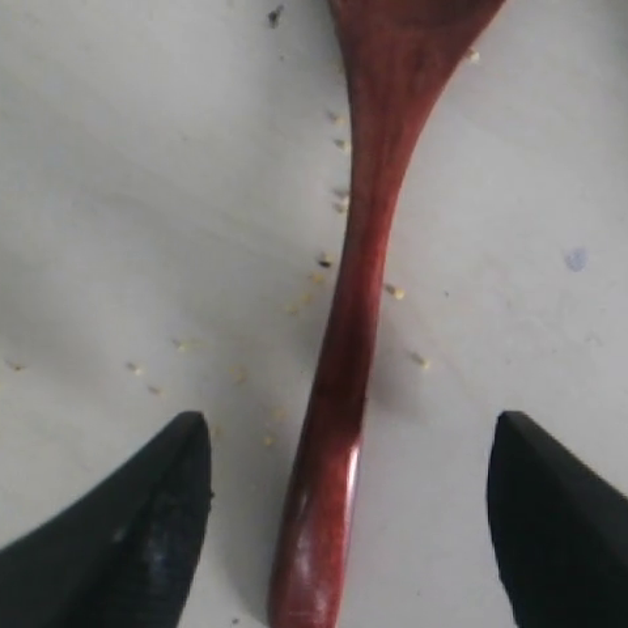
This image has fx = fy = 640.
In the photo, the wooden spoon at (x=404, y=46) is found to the right of the gripper.
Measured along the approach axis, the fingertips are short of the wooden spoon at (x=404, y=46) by 2.7 cm.
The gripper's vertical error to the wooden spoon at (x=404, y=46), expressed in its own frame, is 7.2 cm up.
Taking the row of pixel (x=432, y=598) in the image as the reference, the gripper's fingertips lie above it.
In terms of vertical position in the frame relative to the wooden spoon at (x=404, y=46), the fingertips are further down.
